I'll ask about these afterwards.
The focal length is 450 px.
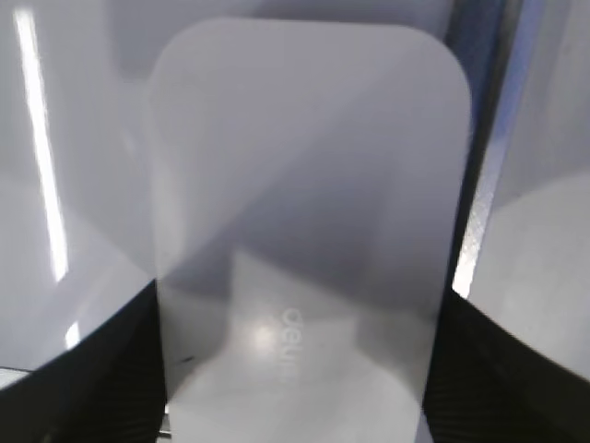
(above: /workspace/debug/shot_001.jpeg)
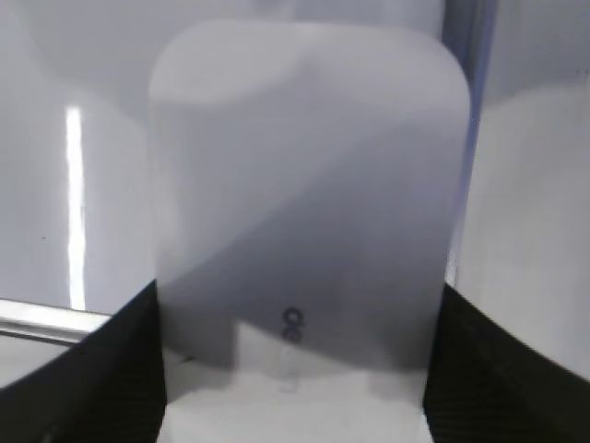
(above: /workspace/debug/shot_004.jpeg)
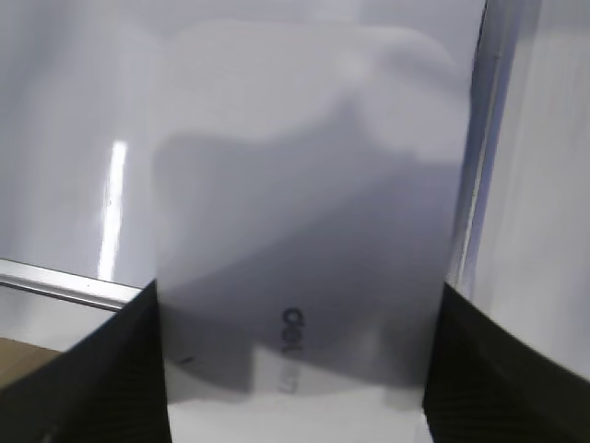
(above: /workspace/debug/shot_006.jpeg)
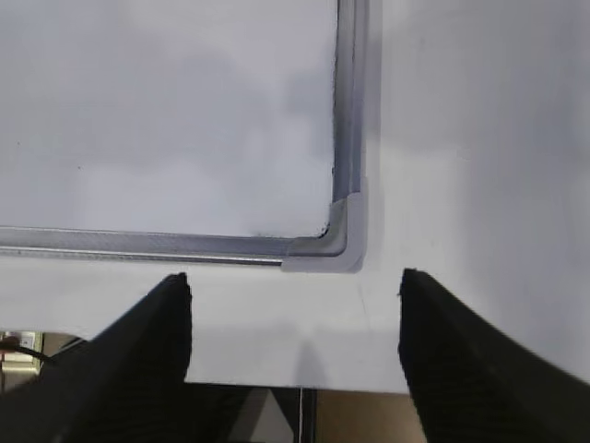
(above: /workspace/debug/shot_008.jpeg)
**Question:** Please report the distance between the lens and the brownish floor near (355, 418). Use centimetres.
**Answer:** 27.0cm

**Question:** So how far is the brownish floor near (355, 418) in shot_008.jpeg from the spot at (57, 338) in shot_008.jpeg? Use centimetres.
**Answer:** 19.1cm

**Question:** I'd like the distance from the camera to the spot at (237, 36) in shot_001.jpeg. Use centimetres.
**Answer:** 8.0cm

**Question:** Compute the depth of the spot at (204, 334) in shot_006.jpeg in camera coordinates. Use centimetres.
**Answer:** 9.9cm

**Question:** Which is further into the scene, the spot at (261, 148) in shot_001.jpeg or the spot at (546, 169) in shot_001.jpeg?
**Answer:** the spot at (546, 169) in shot_001.jpeg

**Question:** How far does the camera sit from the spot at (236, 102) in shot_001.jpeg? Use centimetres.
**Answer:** 8.3cm

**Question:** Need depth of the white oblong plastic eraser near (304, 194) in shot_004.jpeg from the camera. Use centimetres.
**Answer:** 8.8cm

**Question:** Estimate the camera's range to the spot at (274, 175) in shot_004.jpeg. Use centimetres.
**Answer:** 8.7cm

